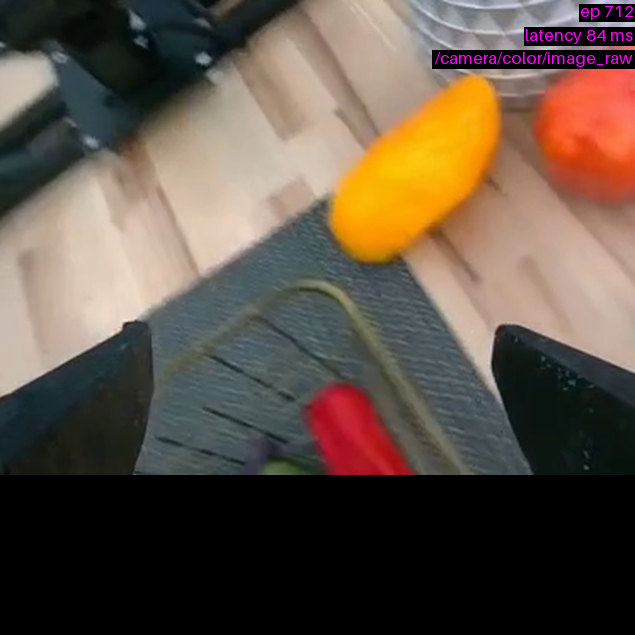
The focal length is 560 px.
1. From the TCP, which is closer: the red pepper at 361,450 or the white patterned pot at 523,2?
the red pepper
